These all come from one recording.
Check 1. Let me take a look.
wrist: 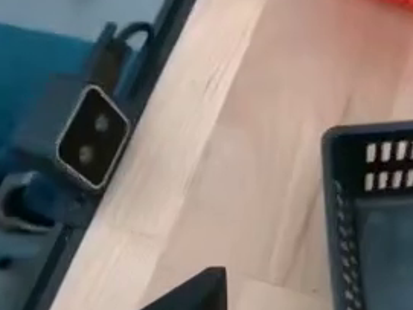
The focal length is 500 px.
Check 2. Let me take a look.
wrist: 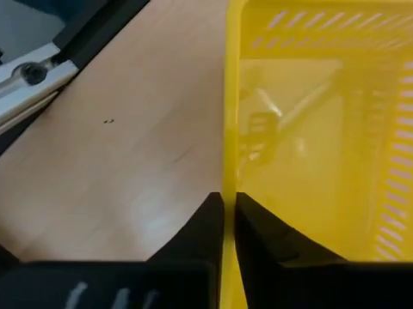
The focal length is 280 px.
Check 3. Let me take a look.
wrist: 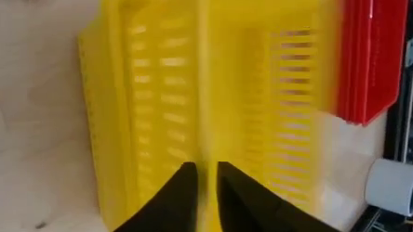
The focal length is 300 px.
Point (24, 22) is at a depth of 5.7 inches.
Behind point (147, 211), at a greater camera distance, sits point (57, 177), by 4.0 inches.
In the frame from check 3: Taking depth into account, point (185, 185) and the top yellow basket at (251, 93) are 5.3 inches apart.
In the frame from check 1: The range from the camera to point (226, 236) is 10.0 inches.
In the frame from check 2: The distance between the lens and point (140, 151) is 6.1 inches.
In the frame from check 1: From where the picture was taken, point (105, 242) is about 10.6 inches away.
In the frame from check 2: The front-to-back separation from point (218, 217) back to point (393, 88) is 3.0 inches.
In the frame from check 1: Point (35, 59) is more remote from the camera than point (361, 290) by 17.0 inches.
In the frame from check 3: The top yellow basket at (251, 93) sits 8.1 inches from the camera.
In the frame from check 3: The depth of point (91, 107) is 6.6 inches.
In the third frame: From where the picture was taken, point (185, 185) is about 3.3 inches away.
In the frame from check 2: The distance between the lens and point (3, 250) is 6.3 inches.
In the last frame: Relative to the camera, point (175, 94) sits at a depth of 4.8 inches.
